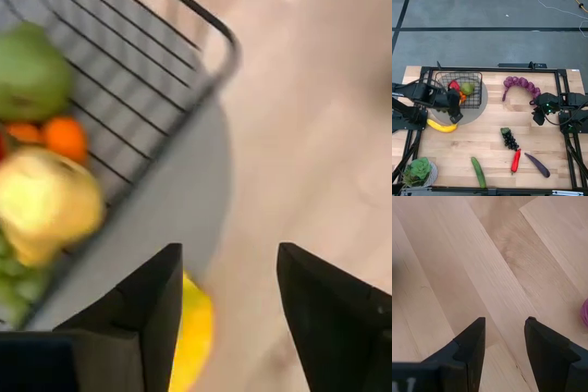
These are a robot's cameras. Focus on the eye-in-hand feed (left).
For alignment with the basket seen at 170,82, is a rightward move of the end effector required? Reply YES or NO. NO
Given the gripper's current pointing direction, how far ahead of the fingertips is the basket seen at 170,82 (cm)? 26.3 centimetres
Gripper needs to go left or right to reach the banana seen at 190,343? left
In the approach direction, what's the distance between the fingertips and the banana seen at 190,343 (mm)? 143 millimetres
